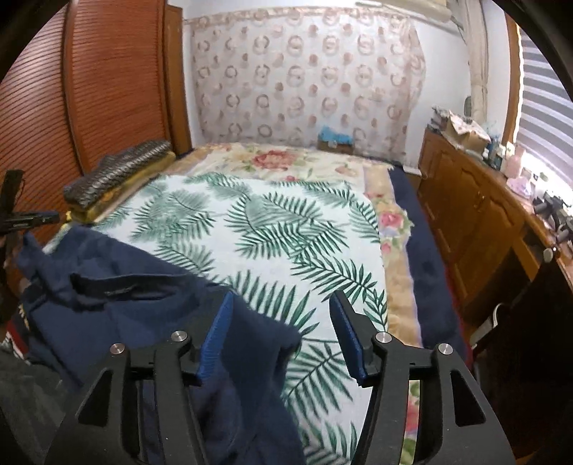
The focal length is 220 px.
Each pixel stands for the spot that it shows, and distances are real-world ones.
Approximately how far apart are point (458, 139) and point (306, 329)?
1732 millimetres

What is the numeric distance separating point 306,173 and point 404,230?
61.1 centimetres

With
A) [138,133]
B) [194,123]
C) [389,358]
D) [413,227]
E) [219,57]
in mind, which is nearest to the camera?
[389,358]

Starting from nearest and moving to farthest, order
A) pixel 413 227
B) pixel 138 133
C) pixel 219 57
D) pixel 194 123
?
1. pixel 413 227
2. pixel 138 133
3. pixel 219 57
4. pixel 194 123

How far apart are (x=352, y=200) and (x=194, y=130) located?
2378mm

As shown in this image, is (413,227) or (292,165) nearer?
(413,227)

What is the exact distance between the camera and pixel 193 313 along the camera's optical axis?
0.205 meters

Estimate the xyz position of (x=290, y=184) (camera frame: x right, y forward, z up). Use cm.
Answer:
(2.1, 45.3, 11.0)

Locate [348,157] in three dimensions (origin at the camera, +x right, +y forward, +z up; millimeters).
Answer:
(452, 1365, 532)

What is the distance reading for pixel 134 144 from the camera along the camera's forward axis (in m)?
1.009

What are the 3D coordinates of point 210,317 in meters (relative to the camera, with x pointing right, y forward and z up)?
(-0.030, 0.088, -0.035)

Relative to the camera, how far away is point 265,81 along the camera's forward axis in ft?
5.647

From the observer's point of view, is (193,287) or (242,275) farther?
(242,275)

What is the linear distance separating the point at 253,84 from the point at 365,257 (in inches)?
84.09

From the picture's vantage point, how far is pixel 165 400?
43mm

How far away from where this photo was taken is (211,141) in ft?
7.347

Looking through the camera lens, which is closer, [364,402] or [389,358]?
[389,358]

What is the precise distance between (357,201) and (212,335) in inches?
14.92

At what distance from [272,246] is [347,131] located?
1.955 m

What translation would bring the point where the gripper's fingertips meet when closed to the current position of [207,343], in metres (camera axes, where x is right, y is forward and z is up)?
(-0.028, -0.057, -0.003)

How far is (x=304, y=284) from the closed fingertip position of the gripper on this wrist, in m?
0.133

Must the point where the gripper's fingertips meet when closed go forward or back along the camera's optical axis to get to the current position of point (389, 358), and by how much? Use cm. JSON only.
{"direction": "back", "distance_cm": 6.8}

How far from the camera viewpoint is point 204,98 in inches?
75.64

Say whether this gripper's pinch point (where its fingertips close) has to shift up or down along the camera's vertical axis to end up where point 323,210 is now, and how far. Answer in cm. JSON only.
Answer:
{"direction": "up", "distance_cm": 8.3}

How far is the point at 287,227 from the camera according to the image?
341 mm

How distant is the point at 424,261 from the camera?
626mm

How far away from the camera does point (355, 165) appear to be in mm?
1263
